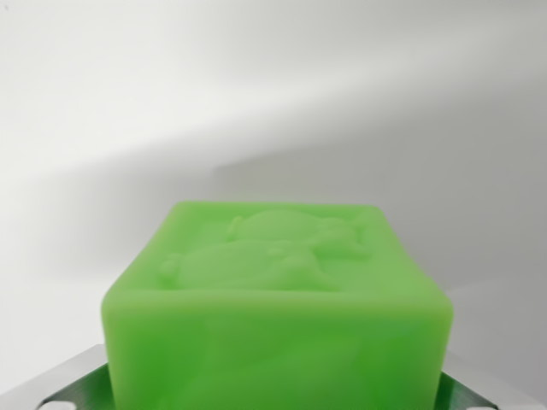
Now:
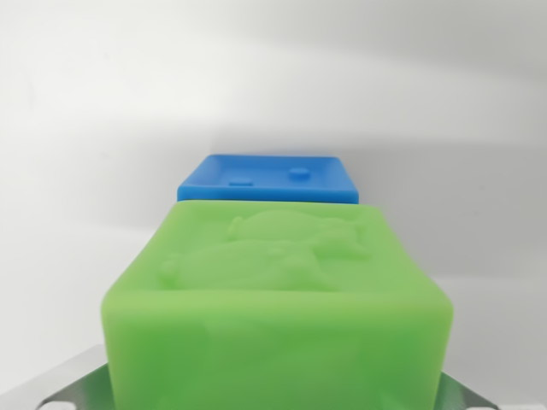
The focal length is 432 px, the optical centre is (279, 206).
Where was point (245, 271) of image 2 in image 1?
moved
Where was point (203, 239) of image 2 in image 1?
moved
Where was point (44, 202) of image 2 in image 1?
out of view
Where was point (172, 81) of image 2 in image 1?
out of view
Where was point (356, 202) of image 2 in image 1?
moved
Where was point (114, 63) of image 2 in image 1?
out of view
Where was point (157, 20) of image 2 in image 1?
out of view
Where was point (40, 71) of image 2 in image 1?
out of view
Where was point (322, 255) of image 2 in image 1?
moved
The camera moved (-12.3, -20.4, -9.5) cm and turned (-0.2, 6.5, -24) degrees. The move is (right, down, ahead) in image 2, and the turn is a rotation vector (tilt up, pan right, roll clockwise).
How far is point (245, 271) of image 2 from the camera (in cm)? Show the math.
Match in image 1: it moved, so can't triangulate
Estimated depth ≈ 7.8 cm
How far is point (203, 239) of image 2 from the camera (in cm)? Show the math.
Match in image 1: it moved, so can't triangulate
Estimated depth ≈ 9.0 cm
